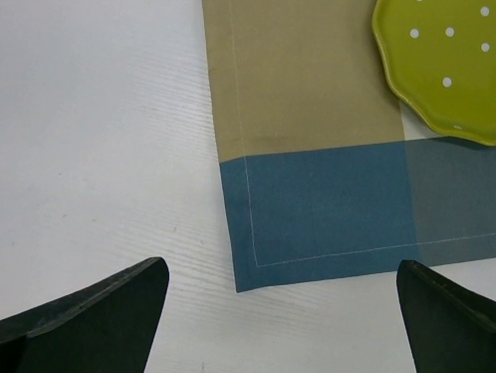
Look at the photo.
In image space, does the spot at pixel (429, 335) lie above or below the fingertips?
below

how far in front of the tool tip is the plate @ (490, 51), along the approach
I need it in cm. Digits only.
23.0

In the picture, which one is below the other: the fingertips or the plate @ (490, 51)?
the fingertips

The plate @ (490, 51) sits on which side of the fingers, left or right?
right

